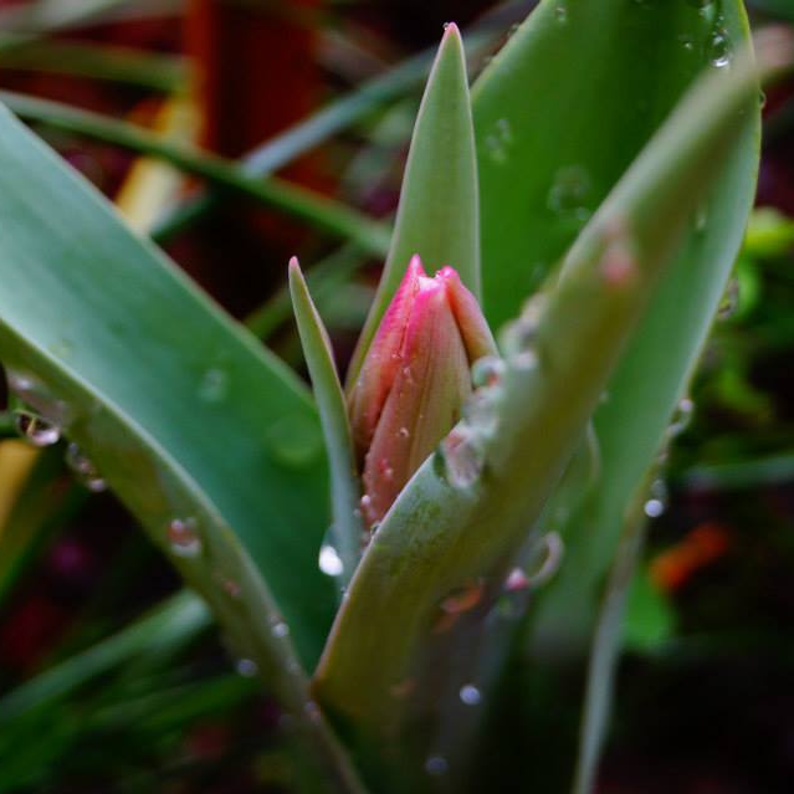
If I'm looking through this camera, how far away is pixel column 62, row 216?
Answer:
20.5 cm
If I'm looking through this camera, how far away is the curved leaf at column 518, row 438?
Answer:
15.0 cm
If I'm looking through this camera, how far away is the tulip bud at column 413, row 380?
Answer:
17.9 cm
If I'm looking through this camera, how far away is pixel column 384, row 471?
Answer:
18.8 cm
